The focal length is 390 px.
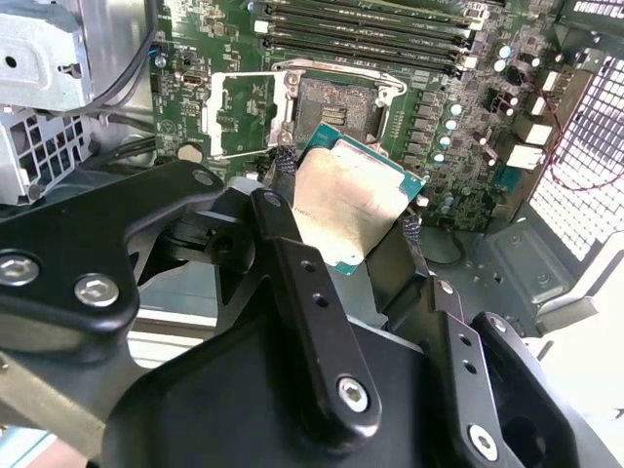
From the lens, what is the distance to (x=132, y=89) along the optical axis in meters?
0.311

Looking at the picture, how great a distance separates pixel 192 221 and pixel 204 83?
23.0 cm

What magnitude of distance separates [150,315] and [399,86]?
23.5 cm

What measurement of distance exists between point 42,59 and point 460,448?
0.853 feet

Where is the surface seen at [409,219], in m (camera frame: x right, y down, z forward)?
(0.038, -0.005, 0.147)

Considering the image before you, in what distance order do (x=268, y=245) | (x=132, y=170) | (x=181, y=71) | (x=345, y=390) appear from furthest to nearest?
1. (x=132, y=170)
2. (x=181, y=71)
3. (x=268, y=245)
4. (x=345, y=390)

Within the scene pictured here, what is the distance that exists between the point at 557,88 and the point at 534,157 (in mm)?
50

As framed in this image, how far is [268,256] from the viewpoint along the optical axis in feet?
0.292

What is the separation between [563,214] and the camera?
266 millimetres

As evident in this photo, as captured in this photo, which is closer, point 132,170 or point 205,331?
point 205,331

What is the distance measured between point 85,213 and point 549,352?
268 millimetres

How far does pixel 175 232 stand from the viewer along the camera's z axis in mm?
101

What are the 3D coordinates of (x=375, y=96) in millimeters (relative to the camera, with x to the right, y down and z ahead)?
(50, -104, 295)

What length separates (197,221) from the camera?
0.332 ft

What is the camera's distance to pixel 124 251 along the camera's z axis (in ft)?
0.237

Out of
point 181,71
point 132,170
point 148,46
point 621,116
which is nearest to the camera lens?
point 621,116

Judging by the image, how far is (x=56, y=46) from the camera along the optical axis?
206mm

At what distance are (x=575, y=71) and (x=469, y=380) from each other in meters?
0.283

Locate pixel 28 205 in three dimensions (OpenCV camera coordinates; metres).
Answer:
(-0.206, -0.020, 0.280)

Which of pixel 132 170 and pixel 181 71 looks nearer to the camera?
pixel 181 71

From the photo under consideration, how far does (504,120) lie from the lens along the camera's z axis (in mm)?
305

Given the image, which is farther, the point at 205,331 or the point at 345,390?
the point at 205,331

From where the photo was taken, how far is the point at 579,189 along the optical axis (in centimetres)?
25.2
